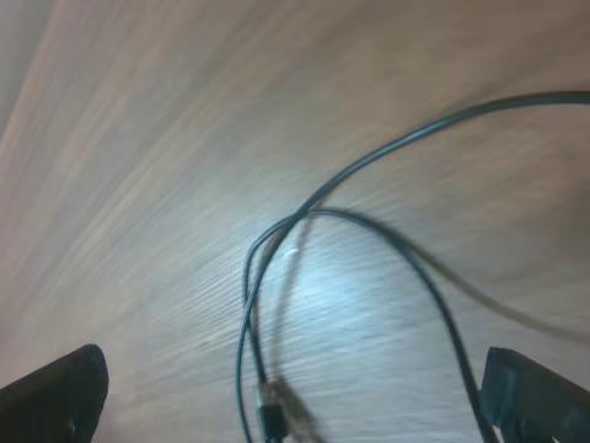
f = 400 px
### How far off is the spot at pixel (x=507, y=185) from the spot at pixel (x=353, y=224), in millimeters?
67 mm

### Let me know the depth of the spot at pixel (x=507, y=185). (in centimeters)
14.2 cm

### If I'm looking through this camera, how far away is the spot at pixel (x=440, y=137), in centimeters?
15.7 cm

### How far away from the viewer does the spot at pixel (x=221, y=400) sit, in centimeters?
25.2 cm

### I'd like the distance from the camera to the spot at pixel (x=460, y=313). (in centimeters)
15.4 cm

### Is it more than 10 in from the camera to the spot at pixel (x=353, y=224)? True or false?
false

